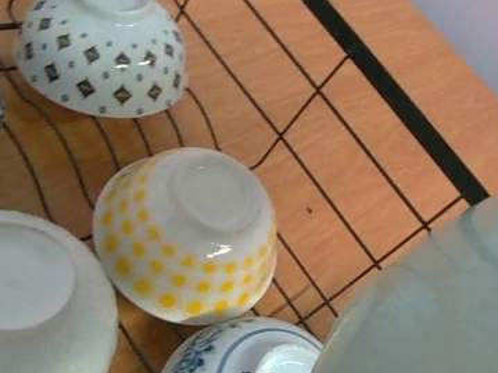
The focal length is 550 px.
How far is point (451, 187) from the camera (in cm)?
58.3
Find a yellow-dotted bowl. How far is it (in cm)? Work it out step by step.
Position in the image: (182, 221)
Endpoints: (93, 235), (275, 235)
Span in pixels = 275 - 93 = 182 px
True span ≈ 10.8 cm
Depth = focal length × true span / span in pixels = 550 × 10.8 / 182 = 32.6 cm
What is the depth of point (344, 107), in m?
0.563
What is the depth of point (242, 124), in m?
0.474
